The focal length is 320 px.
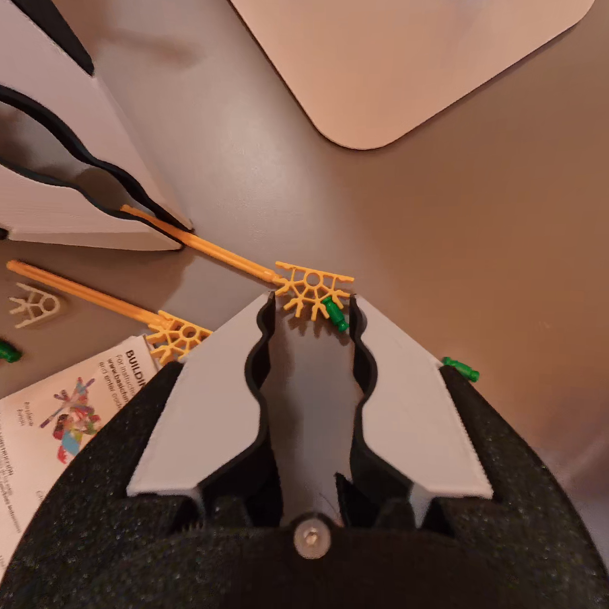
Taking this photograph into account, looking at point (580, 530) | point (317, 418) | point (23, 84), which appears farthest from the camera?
point (317, 418)

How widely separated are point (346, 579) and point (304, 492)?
4.73 inches

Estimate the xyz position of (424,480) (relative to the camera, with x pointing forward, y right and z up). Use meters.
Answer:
(0.060, 0.024, -0.035)

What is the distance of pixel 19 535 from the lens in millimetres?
138

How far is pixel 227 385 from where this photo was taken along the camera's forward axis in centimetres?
8.5

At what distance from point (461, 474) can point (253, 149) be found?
0.558 feet

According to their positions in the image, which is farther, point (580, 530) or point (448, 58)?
point (448, 58)

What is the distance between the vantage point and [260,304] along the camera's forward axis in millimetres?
123

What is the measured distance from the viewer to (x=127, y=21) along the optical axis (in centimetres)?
18.7

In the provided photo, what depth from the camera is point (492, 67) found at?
172 mm

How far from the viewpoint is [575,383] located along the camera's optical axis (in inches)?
5.99

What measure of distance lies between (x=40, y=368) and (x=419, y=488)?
186 mm

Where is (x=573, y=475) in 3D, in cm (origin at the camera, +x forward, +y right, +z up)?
(14.6, 13.2, -8.4)

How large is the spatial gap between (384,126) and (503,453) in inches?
6.34

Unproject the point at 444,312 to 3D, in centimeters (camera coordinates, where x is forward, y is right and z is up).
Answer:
(16.0, 7.1, -0.5)

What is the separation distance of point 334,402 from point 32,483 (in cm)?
14.0

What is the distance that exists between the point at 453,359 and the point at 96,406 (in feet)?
0.561

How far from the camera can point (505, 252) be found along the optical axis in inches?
6.40

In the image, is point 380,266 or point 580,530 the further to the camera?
point 380,266

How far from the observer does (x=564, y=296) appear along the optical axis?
0.519ft

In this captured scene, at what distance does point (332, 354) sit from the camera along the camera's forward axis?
6.28 inches

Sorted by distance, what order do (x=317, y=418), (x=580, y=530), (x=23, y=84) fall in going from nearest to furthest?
1. (x=580, y=530)
2. (x=23, y=84)
3. (x=317, y=418)
